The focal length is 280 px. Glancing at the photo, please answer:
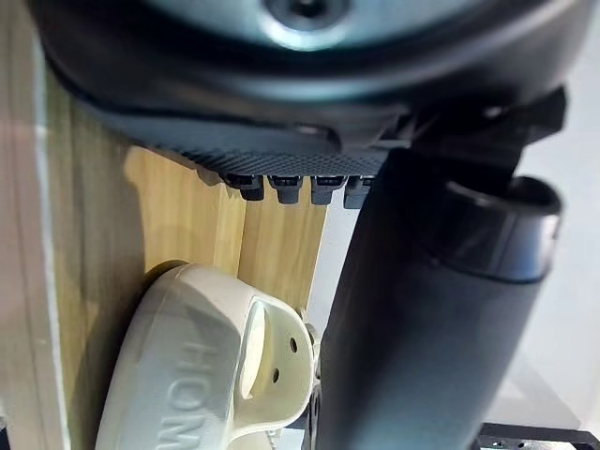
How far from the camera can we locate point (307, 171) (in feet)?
0.272

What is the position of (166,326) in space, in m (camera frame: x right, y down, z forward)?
(-0.043, 0.026, 0.082)

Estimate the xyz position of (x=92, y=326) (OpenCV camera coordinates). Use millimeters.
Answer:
(-57, 23, 73)

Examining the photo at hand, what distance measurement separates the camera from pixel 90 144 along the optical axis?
60mm

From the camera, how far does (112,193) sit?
0.071 metres

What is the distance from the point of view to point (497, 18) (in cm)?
3.5

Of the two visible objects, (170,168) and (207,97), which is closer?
(207,97)

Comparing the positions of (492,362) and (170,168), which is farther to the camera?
(170,168)

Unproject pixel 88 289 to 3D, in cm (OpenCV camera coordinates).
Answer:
(-5.5, 1.3, 6.9)

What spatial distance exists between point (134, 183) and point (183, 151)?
0.070ft

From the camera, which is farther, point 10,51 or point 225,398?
point 225,398

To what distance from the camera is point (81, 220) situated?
0.063 m

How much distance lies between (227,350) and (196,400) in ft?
0.050

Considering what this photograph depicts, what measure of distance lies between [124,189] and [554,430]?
693 millimetres

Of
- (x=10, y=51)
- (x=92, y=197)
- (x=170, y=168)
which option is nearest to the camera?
(x=10, y=51)

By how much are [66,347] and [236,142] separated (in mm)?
62

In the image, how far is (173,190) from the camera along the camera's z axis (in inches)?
4.03

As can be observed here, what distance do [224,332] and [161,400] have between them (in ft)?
0.078

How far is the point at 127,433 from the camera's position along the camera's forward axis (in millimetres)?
75

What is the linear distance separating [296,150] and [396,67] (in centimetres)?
2.8

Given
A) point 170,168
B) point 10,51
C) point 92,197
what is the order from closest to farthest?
point 10,51
point 92,197
point 170,168

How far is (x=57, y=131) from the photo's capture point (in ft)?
0.173

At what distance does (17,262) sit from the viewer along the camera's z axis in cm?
5.5
